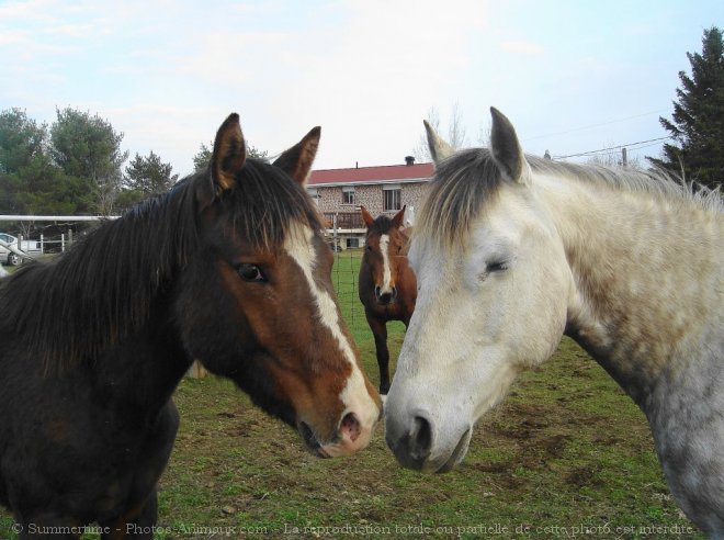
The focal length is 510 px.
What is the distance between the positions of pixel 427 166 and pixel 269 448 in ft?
130

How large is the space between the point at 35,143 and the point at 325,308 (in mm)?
39688

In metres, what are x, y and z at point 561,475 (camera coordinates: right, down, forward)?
(1.69, 1.75, 4.32)

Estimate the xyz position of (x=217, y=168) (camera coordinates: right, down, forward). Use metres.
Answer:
(-0.54, -0.38, 1.92)

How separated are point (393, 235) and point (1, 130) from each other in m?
36.2

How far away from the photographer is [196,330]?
6.33 ft

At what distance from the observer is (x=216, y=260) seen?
194cm

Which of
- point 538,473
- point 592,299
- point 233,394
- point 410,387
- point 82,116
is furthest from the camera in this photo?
point 82,116

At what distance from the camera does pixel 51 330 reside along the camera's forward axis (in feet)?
7.07

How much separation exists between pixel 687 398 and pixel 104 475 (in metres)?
2.30

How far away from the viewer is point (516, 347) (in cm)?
186

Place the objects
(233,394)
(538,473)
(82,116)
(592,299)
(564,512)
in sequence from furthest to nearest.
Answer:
(82,116) > (233,394) > (538,473) > (564,512) > (592,299)

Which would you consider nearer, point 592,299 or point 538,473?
point 592,299

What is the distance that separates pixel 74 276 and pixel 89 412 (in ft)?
1.88

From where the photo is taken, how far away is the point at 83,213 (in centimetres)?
2947

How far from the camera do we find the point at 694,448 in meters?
1.86

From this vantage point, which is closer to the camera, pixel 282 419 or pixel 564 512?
pixel 282 419

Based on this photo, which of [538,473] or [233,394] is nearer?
[538,473]

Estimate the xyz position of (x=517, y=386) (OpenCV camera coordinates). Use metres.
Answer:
(2.16, 1.62, 7.05)

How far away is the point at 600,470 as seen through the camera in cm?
438

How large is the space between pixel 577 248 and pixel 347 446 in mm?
1188

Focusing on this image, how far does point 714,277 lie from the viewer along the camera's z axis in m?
2.04

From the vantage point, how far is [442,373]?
1767mm
